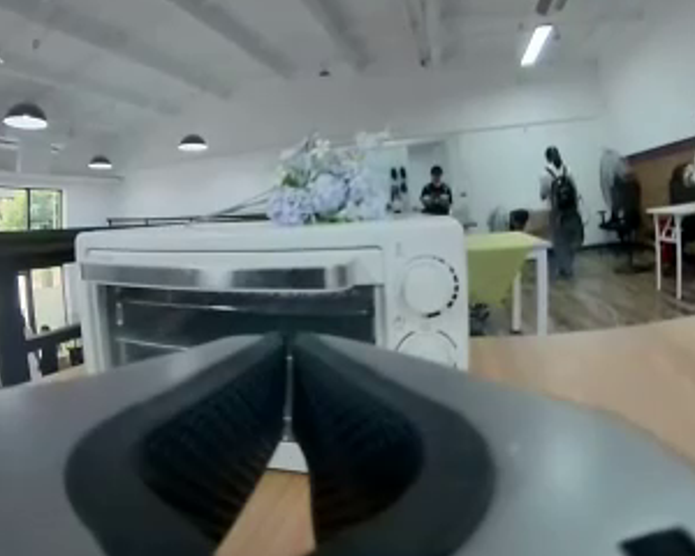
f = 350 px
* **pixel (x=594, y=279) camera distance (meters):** 4.23
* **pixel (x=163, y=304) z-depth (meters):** 0.38
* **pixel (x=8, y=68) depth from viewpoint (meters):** 2.80
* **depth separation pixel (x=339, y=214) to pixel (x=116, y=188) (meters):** 5.11
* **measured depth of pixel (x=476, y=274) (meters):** 2.08
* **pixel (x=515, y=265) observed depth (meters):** 1.99
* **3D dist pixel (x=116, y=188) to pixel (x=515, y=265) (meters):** 6.43
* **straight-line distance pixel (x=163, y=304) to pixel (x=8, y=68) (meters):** 5.67
